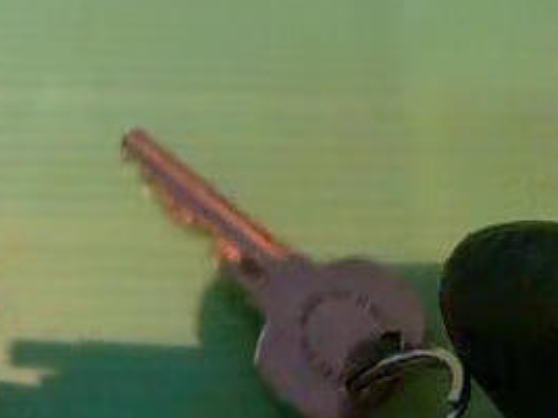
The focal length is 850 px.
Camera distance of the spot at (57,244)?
about 11.9 centimeters
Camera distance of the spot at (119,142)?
about 12.8 centimeters
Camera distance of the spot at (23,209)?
about 12.0 centimeters
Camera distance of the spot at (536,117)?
about 14.5 centimeters
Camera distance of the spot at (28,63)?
about 13.1 centimeters
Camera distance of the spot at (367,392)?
about 10.4 centimeters
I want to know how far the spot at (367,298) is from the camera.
about 10.8 centimeters
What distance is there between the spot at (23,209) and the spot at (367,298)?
about 5.1 centimeters
